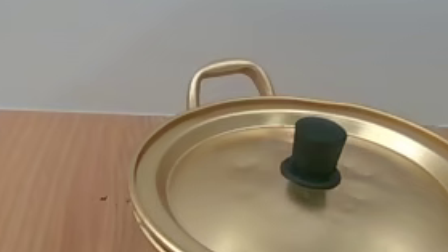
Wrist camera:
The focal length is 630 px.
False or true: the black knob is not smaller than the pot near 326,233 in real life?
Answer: false
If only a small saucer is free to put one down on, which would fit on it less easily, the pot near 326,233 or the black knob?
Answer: the pot
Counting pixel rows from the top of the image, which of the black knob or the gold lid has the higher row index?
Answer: the gold lid
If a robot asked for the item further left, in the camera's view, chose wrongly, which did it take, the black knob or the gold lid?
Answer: the gold lid
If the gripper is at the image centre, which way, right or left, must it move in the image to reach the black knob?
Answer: right
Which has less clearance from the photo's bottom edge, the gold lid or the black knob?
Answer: the gold lid
